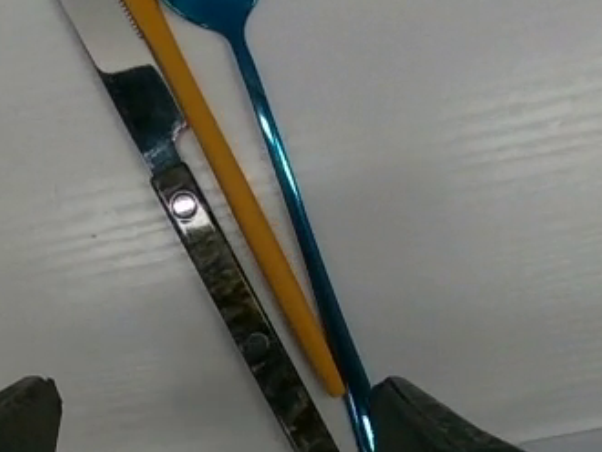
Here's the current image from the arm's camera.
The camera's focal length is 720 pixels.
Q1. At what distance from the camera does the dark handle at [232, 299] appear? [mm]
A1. Around 214mm.

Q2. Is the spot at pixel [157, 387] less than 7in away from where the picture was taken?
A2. Nope

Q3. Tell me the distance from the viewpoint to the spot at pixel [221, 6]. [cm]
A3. About 21.3cm.

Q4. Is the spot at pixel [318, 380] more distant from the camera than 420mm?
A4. Nope

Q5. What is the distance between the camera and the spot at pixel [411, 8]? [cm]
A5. The depth is 22.3cm.

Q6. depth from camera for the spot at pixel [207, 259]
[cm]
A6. 21.4cm from the camera.

